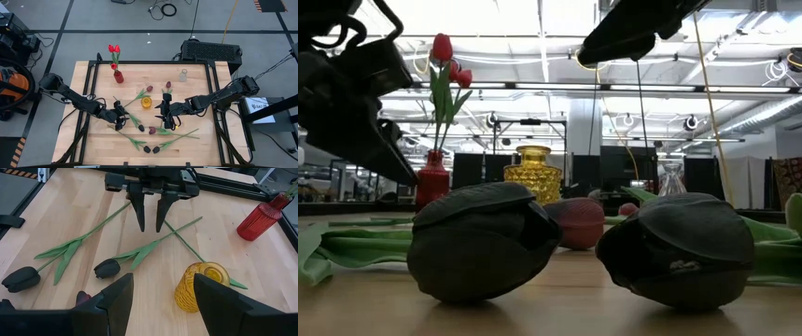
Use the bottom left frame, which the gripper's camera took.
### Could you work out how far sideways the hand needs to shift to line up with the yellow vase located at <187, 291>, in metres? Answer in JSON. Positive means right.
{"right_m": 0.046}

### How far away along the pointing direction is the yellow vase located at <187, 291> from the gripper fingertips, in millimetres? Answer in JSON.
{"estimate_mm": 101}

